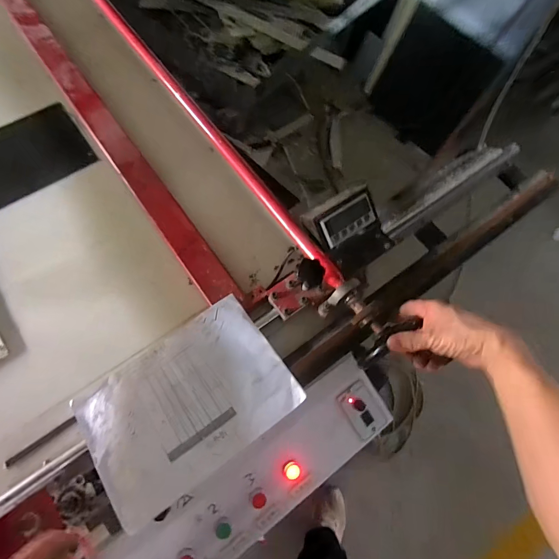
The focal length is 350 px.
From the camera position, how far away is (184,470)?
48.6cm

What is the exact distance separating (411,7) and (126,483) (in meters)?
2.223

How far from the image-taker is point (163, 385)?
53.3 centimetres

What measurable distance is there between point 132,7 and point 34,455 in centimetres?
193.3

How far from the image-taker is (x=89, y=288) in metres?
0.634

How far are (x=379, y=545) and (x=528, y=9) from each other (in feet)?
7.437

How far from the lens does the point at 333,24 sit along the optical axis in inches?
46.43

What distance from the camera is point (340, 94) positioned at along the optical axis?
6.667 feet

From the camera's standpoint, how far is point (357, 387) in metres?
0.652

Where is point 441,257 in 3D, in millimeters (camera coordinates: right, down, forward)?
(292, -39, 631)

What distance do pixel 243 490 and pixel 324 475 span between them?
0.149 m

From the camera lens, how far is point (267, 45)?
5.369 ft

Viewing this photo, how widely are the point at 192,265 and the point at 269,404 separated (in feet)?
0.858

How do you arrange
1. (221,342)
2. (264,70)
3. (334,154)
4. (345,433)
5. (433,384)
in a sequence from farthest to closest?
(334,154) → (264,70) → (433,384) → (345,433) → (221,342)

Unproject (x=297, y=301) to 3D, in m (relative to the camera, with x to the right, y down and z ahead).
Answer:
(0.030, 0.036, 0.581)

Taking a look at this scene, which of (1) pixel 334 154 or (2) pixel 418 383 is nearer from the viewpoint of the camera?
(2) pixel 418 383

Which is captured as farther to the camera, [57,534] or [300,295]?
[300,295]

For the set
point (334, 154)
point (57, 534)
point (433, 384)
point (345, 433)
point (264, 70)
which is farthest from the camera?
point (334, 154)

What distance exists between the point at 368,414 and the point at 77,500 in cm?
48.0

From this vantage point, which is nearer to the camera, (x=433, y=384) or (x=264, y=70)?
(x=433, y=384)

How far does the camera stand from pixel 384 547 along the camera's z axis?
1.351 meters

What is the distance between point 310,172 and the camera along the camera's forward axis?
186.9 centimetres

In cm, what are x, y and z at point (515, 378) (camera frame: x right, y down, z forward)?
(25.7, 10.8, 38.0)
